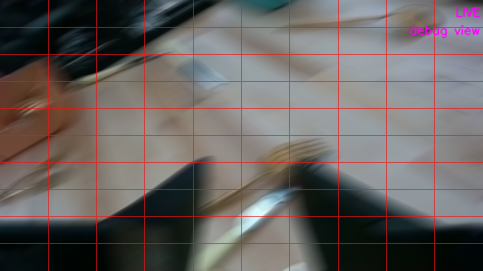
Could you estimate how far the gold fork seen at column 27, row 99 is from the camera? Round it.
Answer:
0.40 metres
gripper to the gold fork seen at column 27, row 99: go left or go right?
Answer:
left
